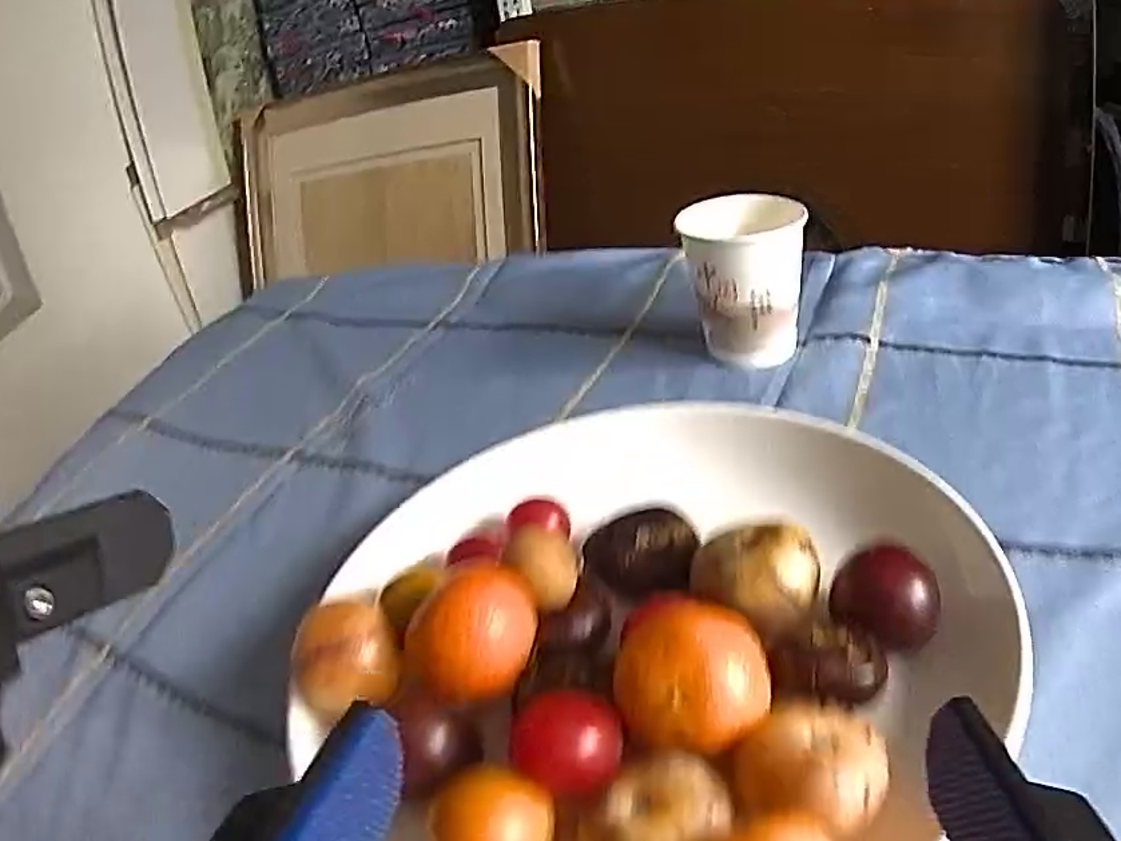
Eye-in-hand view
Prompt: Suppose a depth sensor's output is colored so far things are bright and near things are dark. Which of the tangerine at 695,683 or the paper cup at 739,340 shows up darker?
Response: the tangerine

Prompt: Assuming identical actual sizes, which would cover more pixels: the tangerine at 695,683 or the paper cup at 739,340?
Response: the tangerine

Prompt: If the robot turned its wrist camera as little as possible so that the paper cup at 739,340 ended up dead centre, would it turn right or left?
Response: right

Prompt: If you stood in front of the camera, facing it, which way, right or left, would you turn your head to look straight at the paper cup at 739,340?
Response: left

